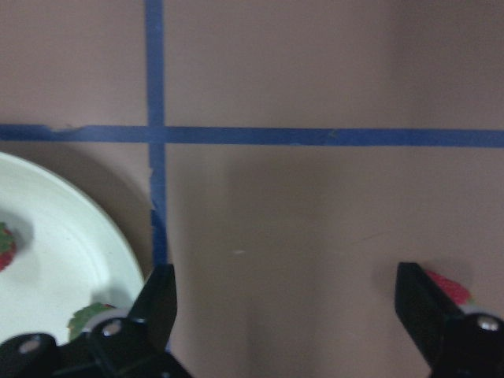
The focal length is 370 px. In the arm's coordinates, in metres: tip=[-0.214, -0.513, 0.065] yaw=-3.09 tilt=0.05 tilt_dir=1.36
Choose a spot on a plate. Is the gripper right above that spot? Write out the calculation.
Plate: pixel (64, 228)
Spot straight below the gripper: (281, 223)
Error right in the image ≈ -0.129 m
Error up in the image ≈ 0.002 m
Image right, in the arm's axes = (cos(yaw), sin(yaw)) = (cos(-3.09), sin(-3.09)) = (-0.999, -0.052)
Image up, in the arm's axes = (-sin(yaw), cos(yaw)) = (0.052, -0.999)
Move = error right × image right + error up × image up = -0.129 × (-0.999, -0.052) + 0.002 × (0.052, -0.999) = (0.129, 0.005) m
Target = tip + move = (-0.214, -0.513) + (0.129, 0.005) = (-0.085, -0.508) m
Distance to move = √(0.129² + 0.005²) = 0.129 m
Lined up (within 0.02 m)? 0.129 ≥ 0.02, so no
